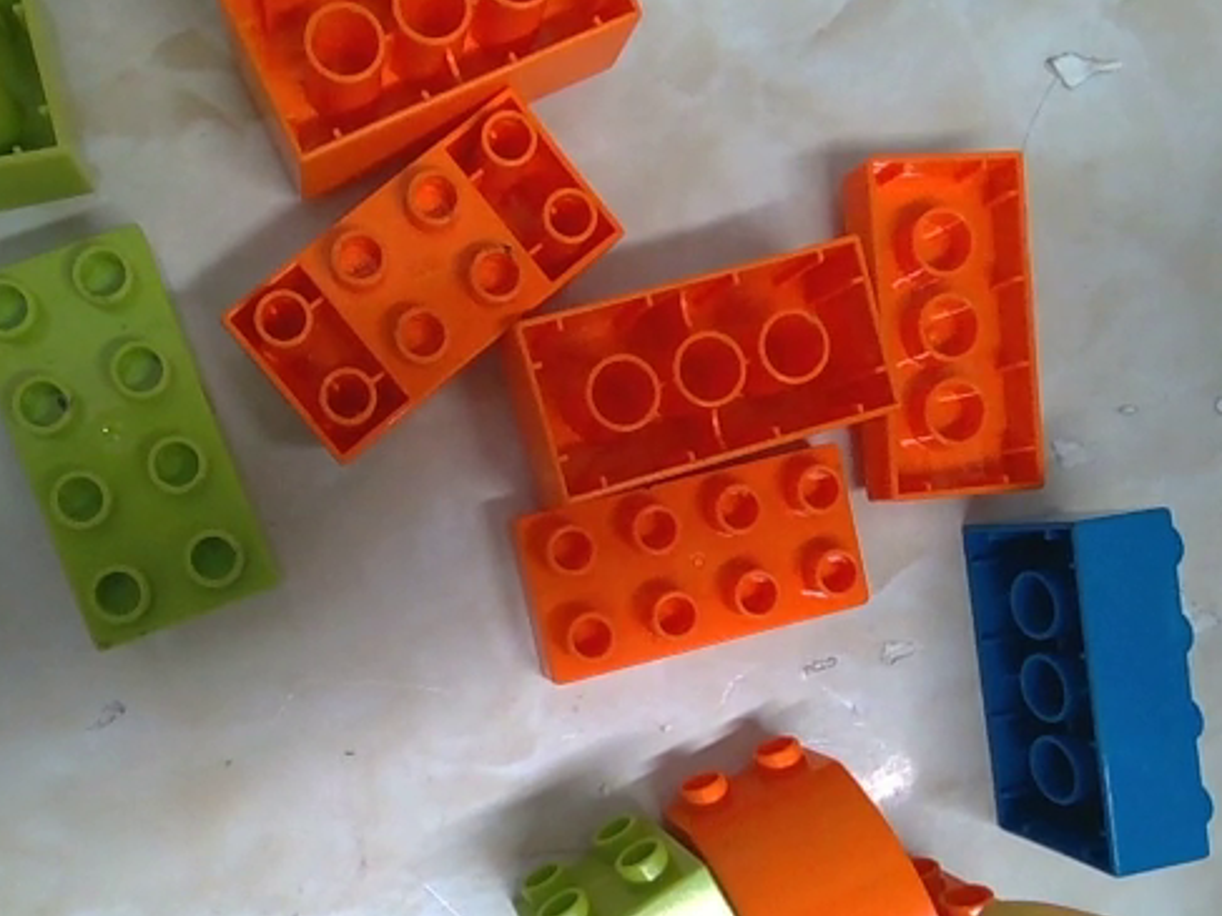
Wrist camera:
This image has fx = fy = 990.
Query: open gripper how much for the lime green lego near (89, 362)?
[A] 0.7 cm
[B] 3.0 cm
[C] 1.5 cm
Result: [B]
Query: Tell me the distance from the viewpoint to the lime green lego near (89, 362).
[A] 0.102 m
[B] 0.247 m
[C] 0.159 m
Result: [C]
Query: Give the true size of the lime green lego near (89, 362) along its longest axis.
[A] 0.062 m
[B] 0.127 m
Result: [A]
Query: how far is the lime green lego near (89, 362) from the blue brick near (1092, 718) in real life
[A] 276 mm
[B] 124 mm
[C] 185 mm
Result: [C]
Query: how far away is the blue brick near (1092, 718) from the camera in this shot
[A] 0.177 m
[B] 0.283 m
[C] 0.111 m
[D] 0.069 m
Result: [A]
